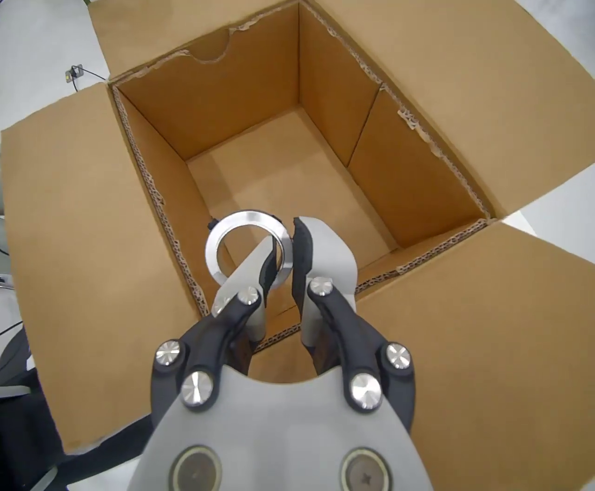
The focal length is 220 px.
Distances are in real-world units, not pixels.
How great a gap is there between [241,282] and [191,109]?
282 mm

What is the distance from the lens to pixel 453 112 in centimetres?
16.7

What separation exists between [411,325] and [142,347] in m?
0.18

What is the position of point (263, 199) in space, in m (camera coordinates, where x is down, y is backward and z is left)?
(-0.054, -0.342, 0.041)

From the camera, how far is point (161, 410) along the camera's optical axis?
56mm

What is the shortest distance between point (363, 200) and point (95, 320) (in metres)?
0.33

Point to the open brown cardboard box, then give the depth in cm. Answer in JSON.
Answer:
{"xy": [241, 107], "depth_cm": 31.7}

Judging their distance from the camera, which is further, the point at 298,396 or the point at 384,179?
the point at 384,179

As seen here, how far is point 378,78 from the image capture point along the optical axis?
0.634 feet

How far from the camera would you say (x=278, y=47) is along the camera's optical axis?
0.860 feet

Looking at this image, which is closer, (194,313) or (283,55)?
(194,313)

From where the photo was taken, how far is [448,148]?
16.7cm

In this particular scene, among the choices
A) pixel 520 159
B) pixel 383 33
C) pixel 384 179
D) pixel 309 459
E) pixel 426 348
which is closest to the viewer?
pixel 309 459

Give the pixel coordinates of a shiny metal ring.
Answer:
[211, 249]

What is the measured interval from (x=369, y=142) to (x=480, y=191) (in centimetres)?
12.9

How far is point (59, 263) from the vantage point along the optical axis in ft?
0.52

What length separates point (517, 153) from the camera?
0.491 feet

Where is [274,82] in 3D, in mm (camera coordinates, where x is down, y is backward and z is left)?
(-214, -304, 21)

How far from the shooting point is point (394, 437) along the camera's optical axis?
47 millimetres
